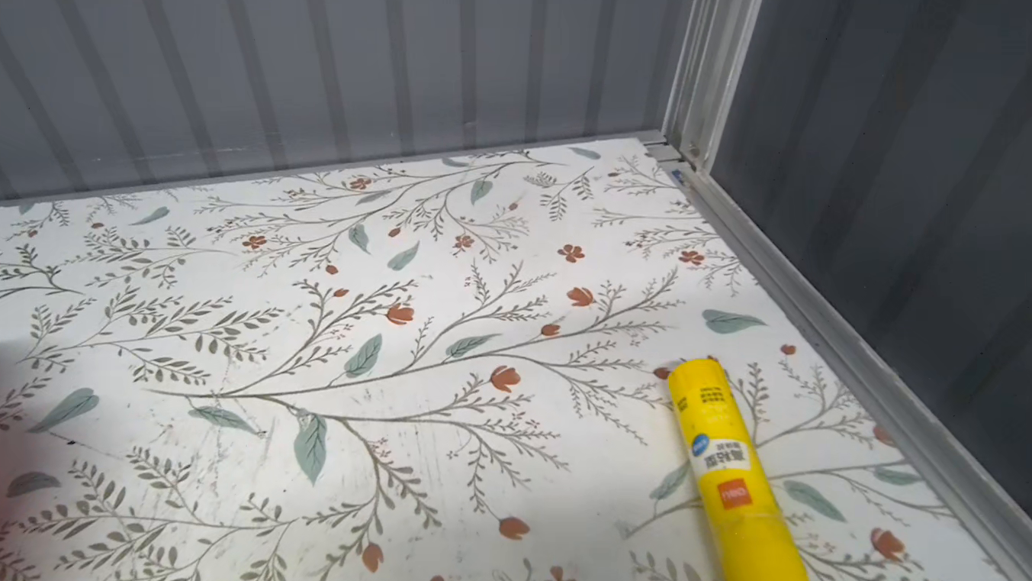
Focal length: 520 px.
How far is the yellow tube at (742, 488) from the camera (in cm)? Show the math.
Real span ≈ 2.4 cm
Opposite edges: (704, 504), (766, 479)
Span in pixels = √((766 − 704)² + (504 − 479)²) = 67 px
Distance from the camera = focal length × real span / span in pixels = 520 × 2.4 / 67 = 18.6 cm
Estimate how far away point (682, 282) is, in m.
0.306
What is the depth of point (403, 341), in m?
0.283
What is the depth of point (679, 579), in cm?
19.3
